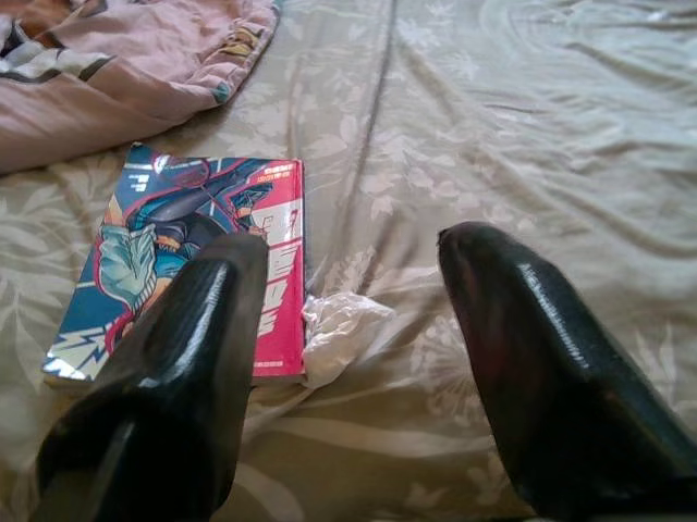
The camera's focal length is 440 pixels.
The small crumpled white scrap seen at (339,327) or point (435,303), which one's closer? Use a full sentence. Of the small crumpled white scrap seen at (339,327) and point (435,303), the one nearer the lens is the small crumpled white scrap seen at (339,327).
Which one is more in the foreground, point (298,160) or point (335,66)? Use a full sentence. In the comparison between point (298,160) and point (335,66), the closer to the camera is point (298,160).
So how far is the small crumpled white scrap seen at (339,327) from point (298,160) (mm)? Roughly is fine. Use a full sentence. The vector from the small crumpled white scrap seen at (339,327) to point (298,160) has a length of 184 millimeters.
Quick one: depth of point (436,475) (mm)? Roughly is fine. Use a full sentence. In camera coordinates, point (436,475) has a depth of 273 millimeters.
How far does point (520,108) sit from point (435,303) (mm)? Roughly is fine. Use a full sentence. Taking depth into account, point (435,303) and point (520,108) are 304 millimeters apart.
I want to know how far point (335,66) is from point (436,475). In mm, please. Roughly is fine. Use a full sentence. The Euclidean distance from point (335,66) to point (436,475) measures 446 millimeters.
How far away does point (304,126) sit from the point where this was shot (mm)? Roughly is fine. Use a full sentence. Measured from the camera, point (304,126) is 440 millimeters away.
What's the z-distance of point (282,128) from the camera (mm)? Roughly is fine. Use a full sentence. The scene depth at point (282,128) is 437 millimeters.
